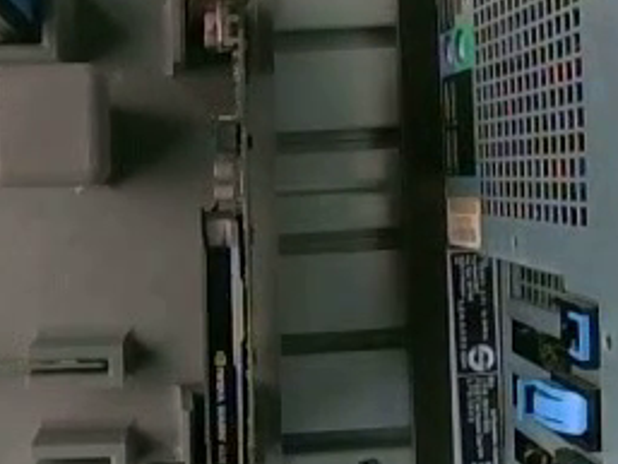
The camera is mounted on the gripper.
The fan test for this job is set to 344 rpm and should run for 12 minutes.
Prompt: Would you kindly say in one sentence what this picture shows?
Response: It shows a close, slightly blurry view of what appears to be electronic hardware, with grey panels, a perforated metal section and some blue parts.

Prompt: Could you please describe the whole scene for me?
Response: This is a close view of what looks like computer or electronic equipment, with a plain grey surface and raised grey blocks on the left. A thin board-like edge and a ribbed grey panel run up the middle. On the right is a pale metal panel with a grid of holes, printed labels and bright blue parts.

Prompt: Give me the range from the camera to the narrow printed strip near (472, 390). Use cm. A rough figure will do. Don't use digits.
Response: Thirty-seven centimetres.

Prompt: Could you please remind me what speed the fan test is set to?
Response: The fan test is set to 344 rpm.

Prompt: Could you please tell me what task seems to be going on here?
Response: Possibly working on computer hardware

Prompt: i need the depth for the point near (224, 340)
Use cm. A rough figure will do. Don't use digits.
Response: Twenty-nine centimetres.

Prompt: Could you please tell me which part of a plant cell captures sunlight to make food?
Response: The chloroplast

